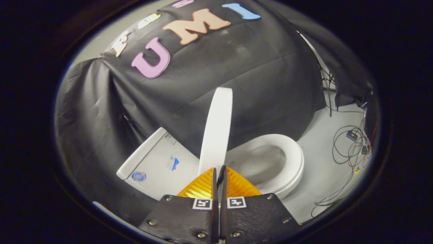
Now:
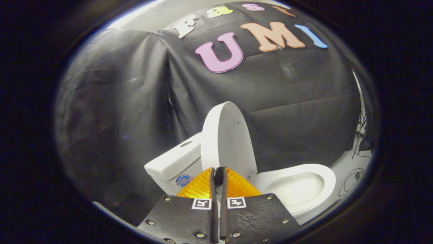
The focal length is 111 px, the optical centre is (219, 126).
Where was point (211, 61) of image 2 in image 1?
[145, 69]
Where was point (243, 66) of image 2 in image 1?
[173, 64]
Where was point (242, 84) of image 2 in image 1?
[175, 81]
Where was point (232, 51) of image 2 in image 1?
[160, 54]
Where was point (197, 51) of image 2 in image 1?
[132, 64]
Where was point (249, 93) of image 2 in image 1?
[184, 86]
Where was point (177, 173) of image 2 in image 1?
[131, 171]
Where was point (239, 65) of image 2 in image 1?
[169, 64]
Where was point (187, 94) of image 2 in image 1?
[136, 106]
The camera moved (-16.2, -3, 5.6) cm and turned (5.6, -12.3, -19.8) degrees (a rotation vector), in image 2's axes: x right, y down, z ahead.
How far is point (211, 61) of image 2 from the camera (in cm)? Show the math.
Same point in image 1: (145, 69)
Lens distortion: too large to triangulate
Depth by eye ~ 64.5 cm
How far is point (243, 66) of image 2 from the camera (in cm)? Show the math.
Same point in image 1: (173, 64)
Lens distortion: too large to triangulate
Depth by eye ~ 57.9 cm
